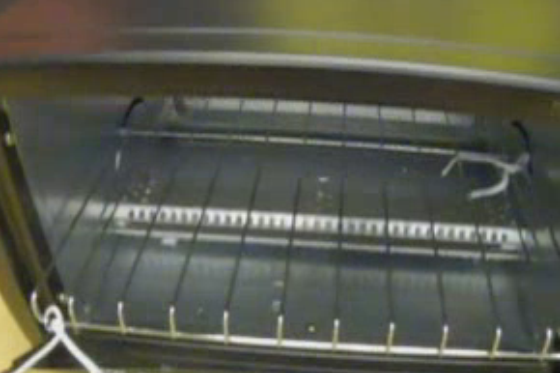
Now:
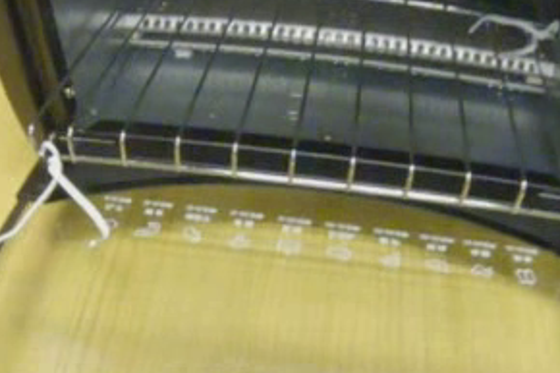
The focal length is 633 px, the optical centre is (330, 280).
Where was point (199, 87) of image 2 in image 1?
[183, 273]
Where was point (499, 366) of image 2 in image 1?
out of view
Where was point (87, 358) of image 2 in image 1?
out of view
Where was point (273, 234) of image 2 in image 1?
out of view
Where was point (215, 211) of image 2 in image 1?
out of view
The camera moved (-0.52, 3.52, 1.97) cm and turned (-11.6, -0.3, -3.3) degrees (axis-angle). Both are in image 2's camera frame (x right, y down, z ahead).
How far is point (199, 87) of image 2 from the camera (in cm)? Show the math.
Same point in image 1: (183, 273)
Lens distortion: too large to triangulate
Estimated depth: about 28.0 cm
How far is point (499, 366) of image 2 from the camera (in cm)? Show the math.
Same point in image 1: out of view, so can't triangulate
Estimated depth: about 25.0 cm
